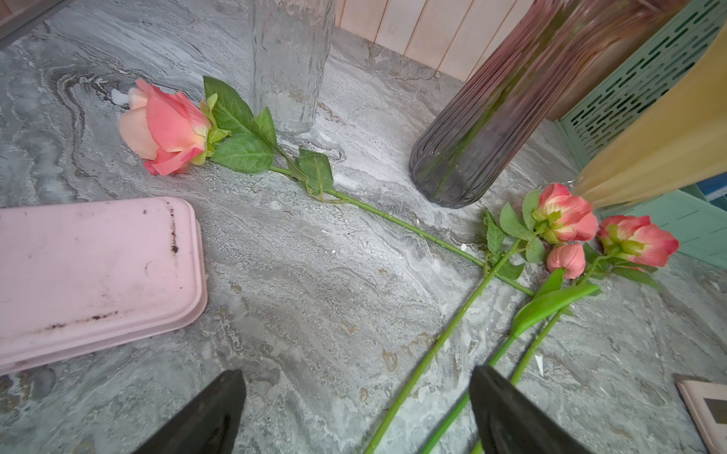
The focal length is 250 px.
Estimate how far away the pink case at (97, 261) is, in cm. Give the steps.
True size ~ 9.1 cm
Edge pixels: (93, 202), (104, 348)
Size in pixels = sqrt((104 - 93)**2 + (348 - 202)**2) = 146 px
Depth = focal length * true size / size in pixels = 250 * 9.1 / 146 = 15.6 cm
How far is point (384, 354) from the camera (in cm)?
21.4
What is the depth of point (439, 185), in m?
0.292
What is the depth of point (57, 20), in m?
0.266
